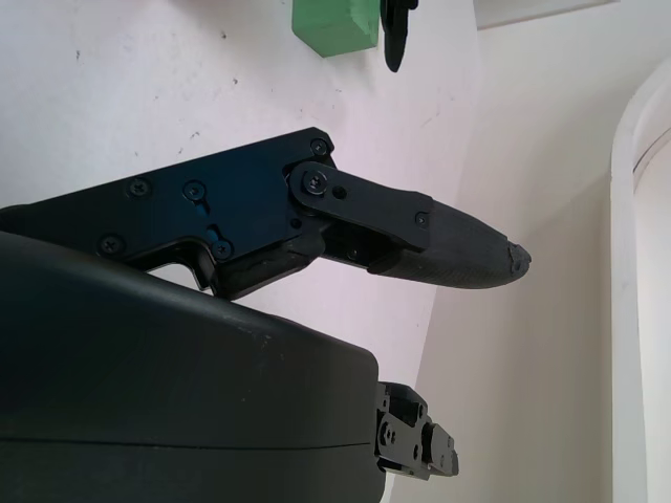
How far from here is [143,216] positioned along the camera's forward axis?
0.07m

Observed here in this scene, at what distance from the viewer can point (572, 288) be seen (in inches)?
30.15

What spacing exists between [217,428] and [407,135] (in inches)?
18.40

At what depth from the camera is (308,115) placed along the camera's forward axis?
1.027 feet

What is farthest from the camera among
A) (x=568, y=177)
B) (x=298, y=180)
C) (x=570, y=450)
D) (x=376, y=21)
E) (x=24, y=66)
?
(x=568, y=177)

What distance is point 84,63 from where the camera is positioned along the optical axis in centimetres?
16.9

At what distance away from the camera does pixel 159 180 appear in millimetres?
76

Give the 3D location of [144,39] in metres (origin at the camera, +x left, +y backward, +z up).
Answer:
(0.094, -0.192, 0.100)

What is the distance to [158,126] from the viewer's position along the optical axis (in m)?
0.20

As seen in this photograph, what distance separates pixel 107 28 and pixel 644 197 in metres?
0.91

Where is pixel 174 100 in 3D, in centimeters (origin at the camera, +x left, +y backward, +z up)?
(8.6, -20.8, 7.8)

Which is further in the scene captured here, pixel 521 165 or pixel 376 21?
pixel 521 165

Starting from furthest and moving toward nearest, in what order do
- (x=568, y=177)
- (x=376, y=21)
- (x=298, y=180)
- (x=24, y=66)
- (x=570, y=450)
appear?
(x=568, y=177)
(x=570, y=450)
(x=376, y=21)
(x=24, y=66)
(x=298, y=180)

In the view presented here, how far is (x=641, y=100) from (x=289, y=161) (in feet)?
2.98

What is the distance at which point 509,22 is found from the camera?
1.20 m

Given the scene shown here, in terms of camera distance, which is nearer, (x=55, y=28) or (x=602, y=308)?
(x=55, y=28)

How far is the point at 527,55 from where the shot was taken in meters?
1.11

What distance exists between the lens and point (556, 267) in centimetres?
80.1

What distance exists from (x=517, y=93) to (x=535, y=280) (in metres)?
0.55

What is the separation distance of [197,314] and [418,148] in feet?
1.65

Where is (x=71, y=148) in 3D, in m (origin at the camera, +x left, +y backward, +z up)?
(0.111, -0.167, 0.043)

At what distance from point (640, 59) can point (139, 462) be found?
1.23 metres
